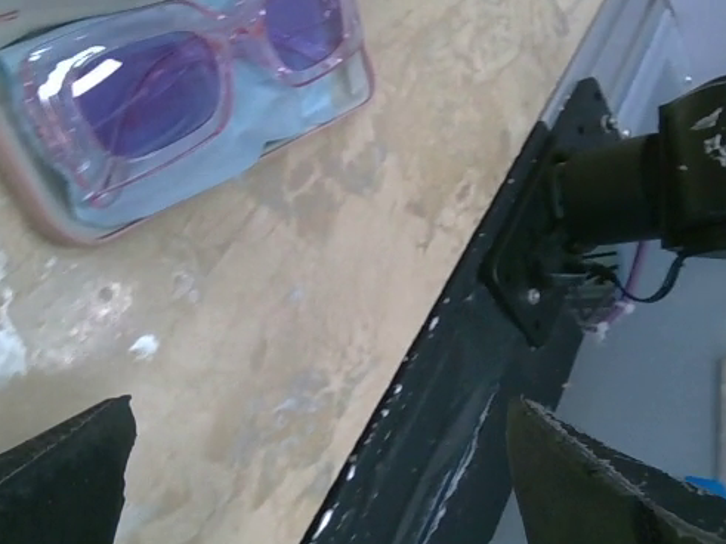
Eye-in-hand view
### Identify whichever of the spot at pixel (657,510) and the spot at pixel (296,478) lies farther from the camera. Tell me briefly.
Probably the spot at pixel (296,478).

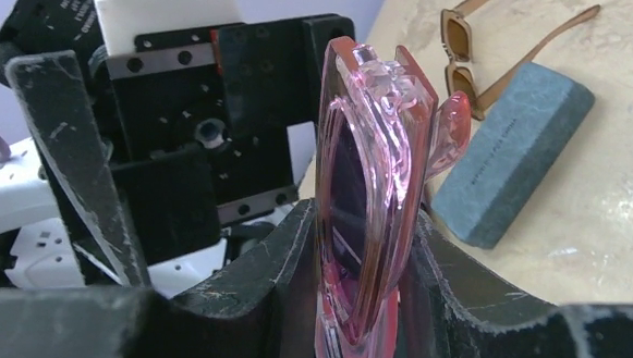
### Identify whichever of the spot at pixel (538,144) and the spot at pixel (53,10) lies farther from the camera. Tell me briefly.
Probably the spot at pixel (538,144).

